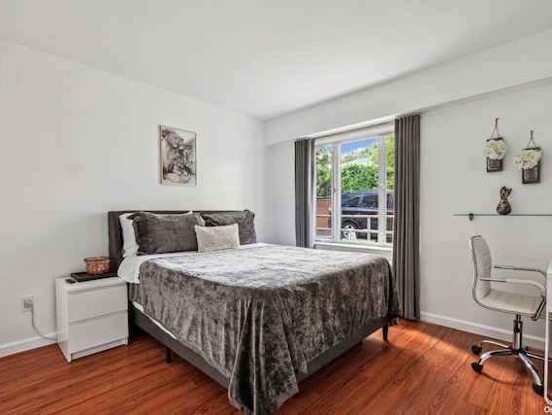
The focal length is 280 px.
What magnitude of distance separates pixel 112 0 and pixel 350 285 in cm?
264

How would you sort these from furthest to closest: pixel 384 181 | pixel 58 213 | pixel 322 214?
1. pixel 322 214
2. pixel 384 181
3. pixel 58 213

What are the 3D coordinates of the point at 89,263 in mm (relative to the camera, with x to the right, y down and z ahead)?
(-1716, 521, 2662)

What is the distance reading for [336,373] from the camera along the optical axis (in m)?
2.08

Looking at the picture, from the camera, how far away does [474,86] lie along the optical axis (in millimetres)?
2554

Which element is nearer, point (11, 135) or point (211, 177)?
point (11, 135)

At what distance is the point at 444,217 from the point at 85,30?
375 cm

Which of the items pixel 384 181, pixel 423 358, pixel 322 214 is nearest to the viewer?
pixel 423 358

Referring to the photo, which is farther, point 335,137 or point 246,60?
point 335,137

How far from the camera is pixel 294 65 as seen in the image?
2.84m

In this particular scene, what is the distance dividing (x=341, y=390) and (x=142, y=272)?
183 centimetres

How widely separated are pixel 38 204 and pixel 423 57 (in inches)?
152

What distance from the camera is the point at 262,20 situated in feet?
7.17

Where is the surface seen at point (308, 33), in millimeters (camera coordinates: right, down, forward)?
(271, -1446, 2317)

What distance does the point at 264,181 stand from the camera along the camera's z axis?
4.74m

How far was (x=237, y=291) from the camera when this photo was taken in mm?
1586

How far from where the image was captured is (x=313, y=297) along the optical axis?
175 cm

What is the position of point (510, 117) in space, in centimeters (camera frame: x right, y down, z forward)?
(219, -84, 251)

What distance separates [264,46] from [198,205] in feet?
7.04

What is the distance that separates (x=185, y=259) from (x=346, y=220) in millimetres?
2346

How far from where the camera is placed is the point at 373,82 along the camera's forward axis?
10.3ft

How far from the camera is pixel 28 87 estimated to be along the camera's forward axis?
103 inches

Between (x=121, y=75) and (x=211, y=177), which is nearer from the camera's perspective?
(x=121, y=75)
